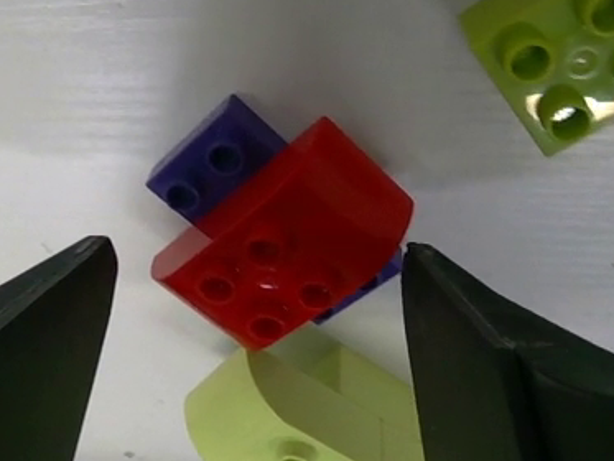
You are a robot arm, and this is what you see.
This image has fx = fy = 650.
- To protect a centred gripper from the small green brick located at (575,40), on which side should a bumper pad go, right or left?
= right
- Scanning the photo from top to bottom, which of the red lego located at (288,246) or the dark purple-blue lego located at (231,144) would you reach last?
= the red lego
- If you extend the line from the red lego located at (288,246) through the small green brick located at (575,40) beyond the small green brick located at (575,40), does it keep heading left or right horizontally?
= right
